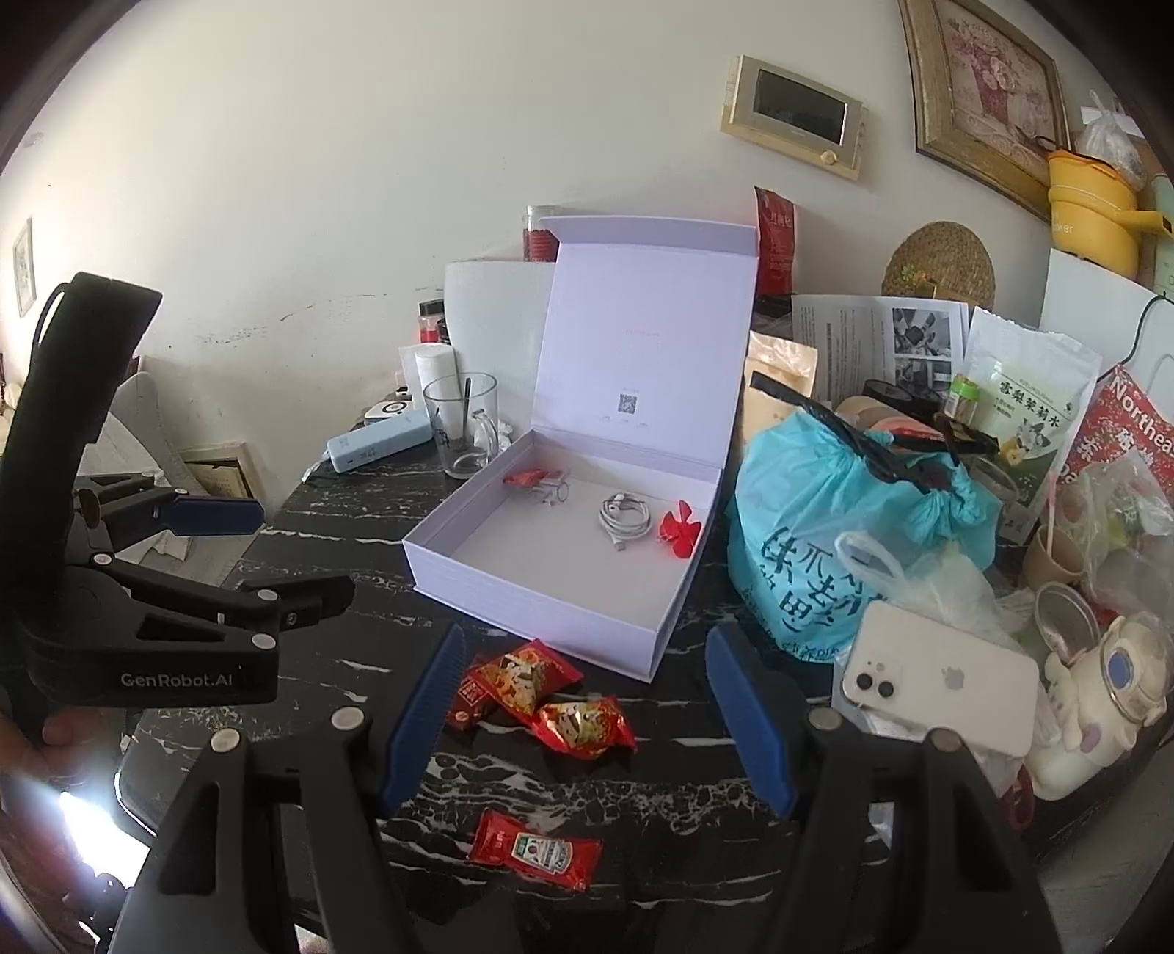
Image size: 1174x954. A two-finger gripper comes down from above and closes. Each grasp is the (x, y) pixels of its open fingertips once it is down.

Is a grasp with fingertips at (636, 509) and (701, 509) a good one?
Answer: No

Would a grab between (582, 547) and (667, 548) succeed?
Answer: No

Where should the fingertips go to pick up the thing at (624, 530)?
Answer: [[589, 521], [658, 520]]

